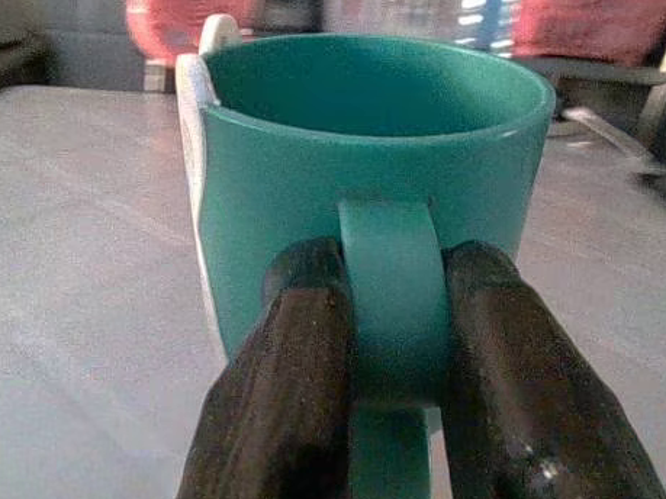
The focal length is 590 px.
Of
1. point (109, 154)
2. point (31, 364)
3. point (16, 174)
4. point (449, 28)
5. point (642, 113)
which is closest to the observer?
point (31, 364)

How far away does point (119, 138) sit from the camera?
54.6 centimetres

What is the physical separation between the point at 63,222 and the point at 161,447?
211 millimetres

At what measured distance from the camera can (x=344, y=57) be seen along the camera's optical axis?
0.172m

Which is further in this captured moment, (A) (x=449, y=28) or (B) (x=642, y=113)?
(B) (x=642, y=113)

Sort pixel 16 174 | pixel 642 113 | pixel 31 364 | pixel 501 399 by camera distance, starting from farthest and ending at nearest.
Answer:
pixel 642 113
pixel 16 174
pixel 31 364
pixel 501 399

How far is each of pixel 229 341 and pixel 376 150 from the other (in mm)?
61

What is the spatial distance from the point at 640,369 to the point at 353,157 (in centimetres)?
26.5

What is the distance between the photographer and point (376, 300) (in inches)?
3.17

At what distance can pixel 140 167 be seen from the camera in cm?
47.9

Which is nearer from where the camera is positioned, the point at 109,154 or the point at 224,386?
the point at 224,386

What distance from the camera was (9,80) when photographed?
2.625 ft

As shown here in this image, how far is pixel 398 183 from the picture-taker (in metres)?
0.096

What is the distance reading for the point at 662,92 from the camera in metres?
0.843

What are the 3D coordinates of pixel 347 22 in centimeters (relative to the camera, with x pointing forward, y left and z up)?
(73.2, -1.8, 28.4)

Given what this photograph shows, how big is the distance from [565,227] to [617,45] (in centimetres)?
48.3

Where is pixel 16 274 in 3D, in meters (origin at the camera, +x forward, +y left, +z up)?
(0.312, 0.166, -0.013)

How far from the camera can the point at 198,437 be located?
63 mm

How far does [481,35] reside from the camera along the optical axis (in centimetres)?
72.0

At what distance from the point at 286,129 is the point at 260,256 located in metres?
0.026

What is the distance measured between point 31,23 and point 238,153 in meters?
0.987

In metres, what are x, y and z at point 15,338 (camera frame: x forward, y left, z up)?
(0.262, 0.140, -0.039)

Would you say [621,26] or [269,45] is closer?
[269,45]
